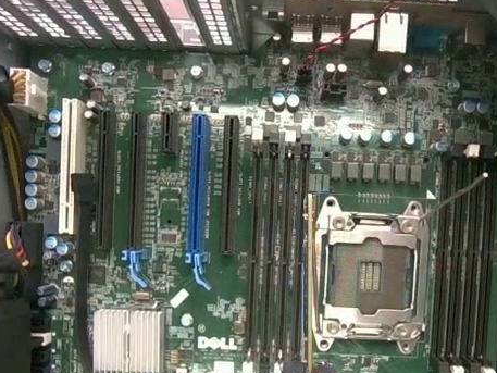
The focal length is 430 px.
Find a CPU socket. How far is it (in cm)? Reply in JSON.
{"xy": [370, 255], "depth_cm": 28.4}
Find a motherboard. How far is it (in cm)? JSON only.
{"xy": [273, 225], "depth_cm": 28.2}
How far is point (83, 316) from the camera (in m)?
0.282
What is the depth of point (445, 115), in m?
0.284
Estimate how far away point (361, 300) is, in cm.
28.5
